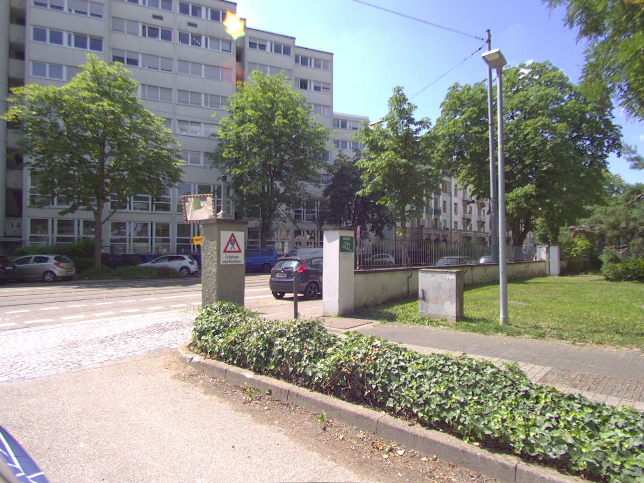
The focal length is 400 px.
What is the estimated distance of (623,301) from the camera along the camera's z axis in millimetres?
10264

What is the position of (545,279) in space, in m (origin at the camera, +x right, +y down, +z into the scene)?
(10.29, 1.72, 18.47)

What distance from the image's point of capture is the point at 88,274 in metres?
23.7

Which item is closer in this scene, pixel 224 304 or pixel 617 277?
pixel 224 304

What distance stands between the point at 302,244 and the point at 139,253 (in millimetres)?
18315

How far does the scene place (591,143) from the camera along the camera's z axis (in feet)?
103

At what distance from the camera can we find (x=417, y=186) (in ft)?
62.7

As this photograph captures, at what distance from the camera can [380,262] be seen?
33.6ft

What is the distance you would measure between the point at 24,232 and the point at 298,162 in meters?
22.1

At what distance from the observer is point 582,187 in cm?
2776

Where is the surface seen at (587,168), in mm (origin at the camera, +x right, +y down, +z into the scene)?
(20248, -5436, 30602)

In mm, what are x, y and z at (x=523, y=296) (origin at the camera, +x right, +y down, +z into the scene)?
(5812, 1532, 11615)

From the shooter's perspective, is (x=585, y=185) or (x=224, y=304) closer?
(x=224, y=304)

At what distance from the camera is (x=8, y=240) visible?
3056 cm

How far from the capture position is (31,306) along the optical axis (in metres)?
11.6

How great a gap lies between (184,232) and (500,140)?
38836mm

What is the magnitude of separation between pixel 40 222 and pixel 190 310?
3208 cm

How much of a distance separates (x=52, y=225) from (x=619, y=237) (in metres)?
37.1

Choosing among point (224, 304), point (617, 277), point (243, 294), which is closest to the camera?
point (243, 294)

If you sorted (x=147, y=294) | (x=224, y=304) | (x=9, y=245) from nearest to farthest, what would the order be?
(x=224, y=304) → (x=147, y=294) → (x=9, y=245)

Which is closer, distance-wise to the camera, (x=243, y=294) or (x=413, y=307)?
(x=243, y=294)

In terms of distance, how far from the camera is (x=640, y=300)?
33.8ft

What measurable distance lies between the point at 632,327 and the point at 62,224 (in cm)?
4209
